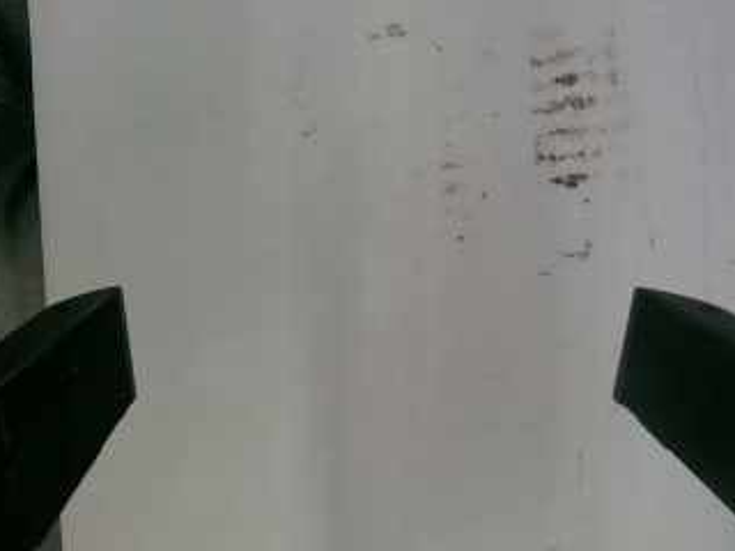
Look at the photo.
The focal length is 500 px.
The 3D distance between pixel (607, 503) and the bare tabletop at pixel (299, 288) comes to 169 millimetres.
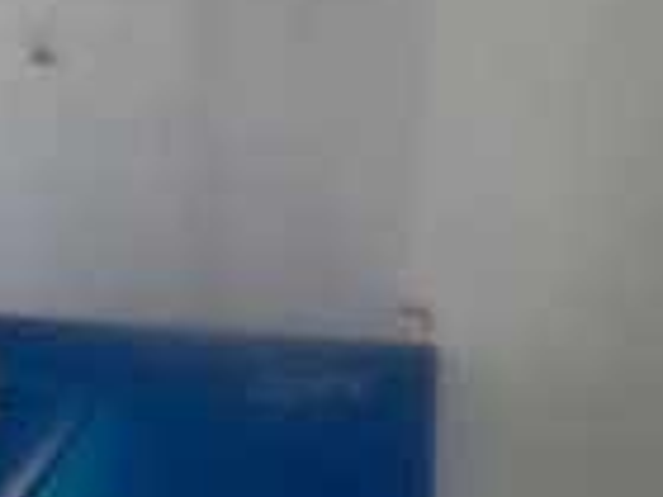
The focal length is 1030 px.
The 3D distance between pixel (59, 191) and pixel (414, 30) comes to 117 millimetres.
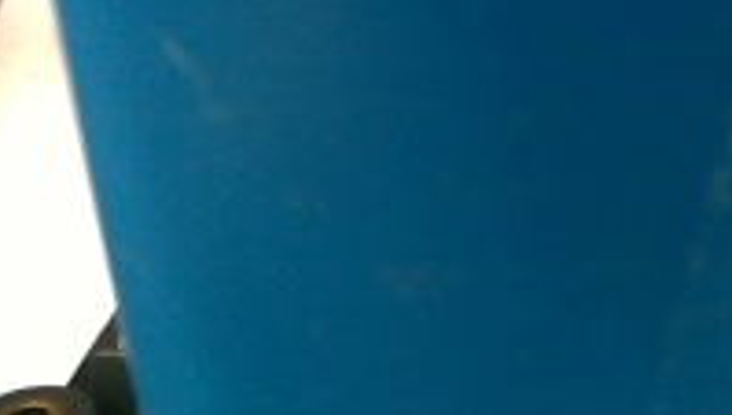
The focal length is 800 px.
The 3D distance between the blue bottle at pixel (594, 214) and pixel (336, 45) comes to 16 millimetres.
